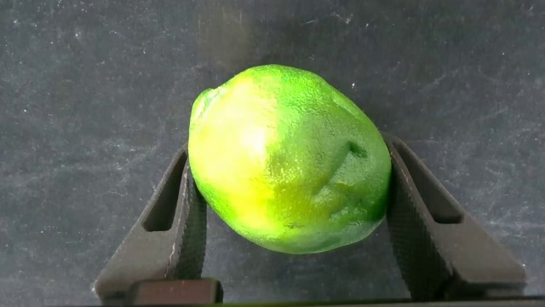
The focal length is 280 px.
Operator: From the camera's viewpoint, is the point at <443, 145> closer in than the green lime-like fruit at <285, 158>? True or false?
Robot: False
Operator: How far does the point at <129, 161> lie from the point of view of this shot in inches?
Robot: 5.1 inches
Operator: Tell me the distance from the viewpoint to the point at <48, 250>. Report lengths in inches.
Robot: 5.7 inches
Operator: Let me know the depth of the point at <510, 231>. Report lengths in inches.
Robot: 5.9 inches
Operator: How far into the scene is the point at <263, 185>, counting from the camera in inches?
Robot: 3.0 inches
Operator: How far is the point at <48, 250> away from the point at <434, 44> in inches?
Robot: 8.4 inches
